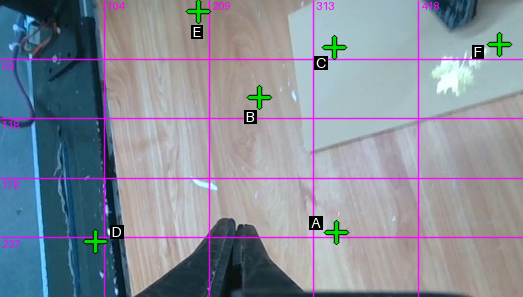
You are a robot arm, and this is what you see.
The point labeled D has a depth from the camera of 43.3 centimeters.
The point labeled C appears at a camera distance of 30.8 centimeters.
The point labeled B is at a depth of 34.2 centimeters.
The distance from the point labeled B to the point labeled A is 12.3 centimeters.
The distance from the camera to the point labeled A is 28.5 centimeters.
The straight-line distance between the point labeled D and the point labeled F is 39.0 centimeters.
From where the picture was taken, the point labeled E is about 39.7 centimeters away.
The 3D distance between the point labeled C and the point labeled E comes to 15.0 centimeters.
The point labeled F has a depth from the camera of 24.8 centimeters.
